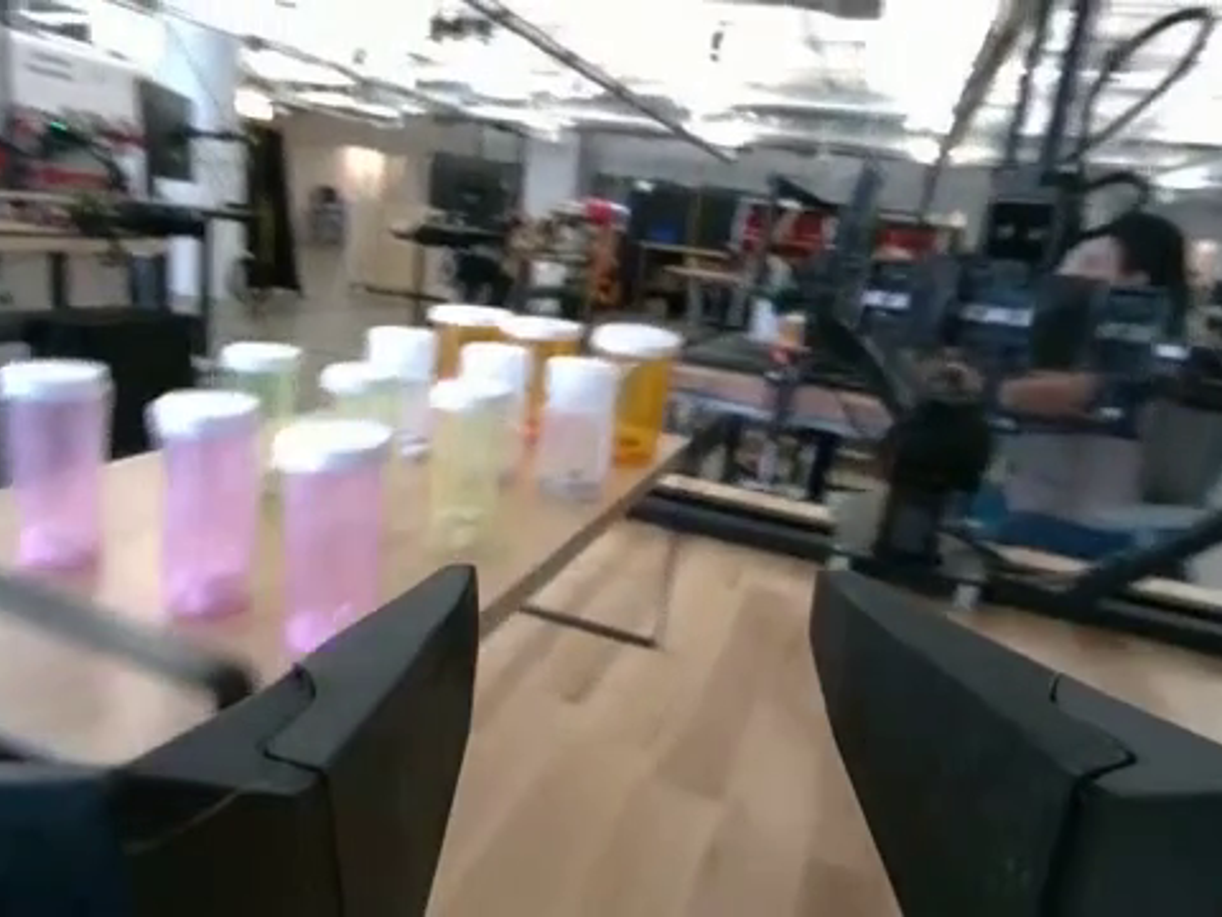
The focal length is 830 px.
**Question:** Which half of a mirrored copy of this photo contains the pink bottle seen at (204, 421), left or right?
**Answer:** right

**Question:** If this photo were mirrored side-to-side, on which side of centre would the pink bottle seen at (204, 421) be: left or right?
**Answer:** right

